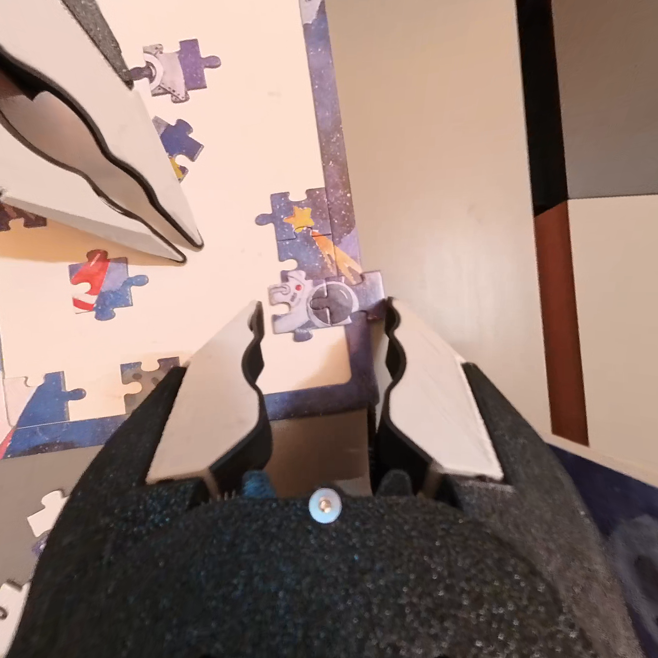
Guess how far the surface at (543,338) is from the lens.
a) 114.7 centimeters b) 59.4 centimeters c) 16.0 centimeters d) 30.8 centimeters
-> c) 16.0 centimeters
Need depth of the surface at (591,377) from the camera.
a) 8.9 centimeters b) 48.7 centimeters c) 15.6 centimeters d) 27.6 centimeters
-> c) 15.6 centimeters
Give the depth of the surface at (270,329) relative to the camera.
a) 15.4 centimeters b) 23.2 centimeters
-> a) 15.4 centimeters
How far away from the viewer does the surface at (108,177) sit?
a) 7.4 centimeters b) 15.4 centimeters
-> b) 15.4 centimeters
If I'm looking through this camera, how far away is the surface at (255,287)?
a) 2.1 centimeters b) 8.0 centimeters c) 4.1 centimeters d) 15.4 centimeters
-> d) 15.4 centimeters
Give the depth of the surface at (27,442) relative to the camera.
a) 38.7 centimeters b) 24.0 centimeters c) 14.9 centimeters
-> c) 14.9 centimeters
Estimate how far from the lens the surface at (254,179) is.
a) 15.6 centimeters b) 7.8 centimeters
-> a) 15.6 centimeters
